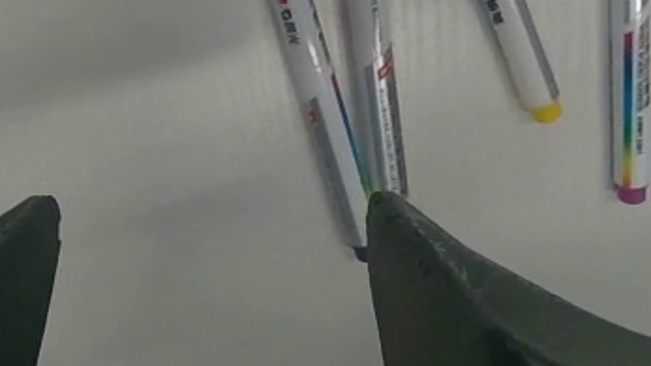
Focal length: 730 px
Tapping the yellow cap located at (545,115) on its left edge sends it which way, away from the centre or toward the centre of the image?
away from the centre

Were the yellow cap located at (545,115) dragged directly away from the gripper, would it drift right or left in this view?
right

